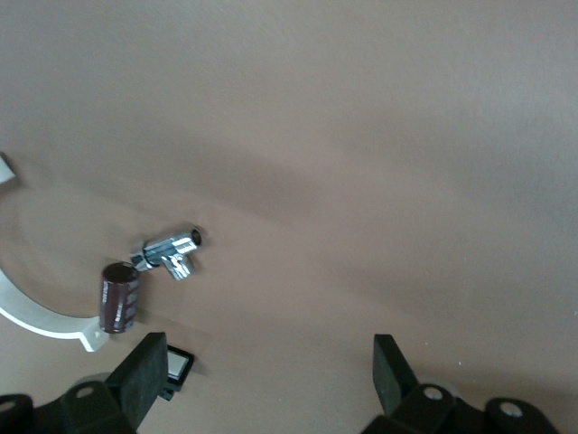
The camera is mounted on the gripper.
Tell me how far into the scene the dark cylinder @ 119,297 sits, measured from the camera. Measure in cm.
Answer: Maybe 30.1 cm.
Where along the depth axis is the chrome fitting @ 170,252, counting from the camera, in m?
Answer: The depth is 0.281 m.
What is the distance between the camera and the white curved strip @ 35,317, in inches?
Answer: Roughly 13.6 in from the viewpoint.
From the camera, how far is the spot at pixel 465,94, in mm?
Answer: Somewhere near 219 mm.
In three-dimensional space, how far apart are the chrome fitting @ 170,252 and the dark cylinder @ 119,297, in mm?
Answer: The distance is about 69 mm.
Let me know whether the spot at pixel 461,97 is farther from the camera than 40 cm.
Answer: nope
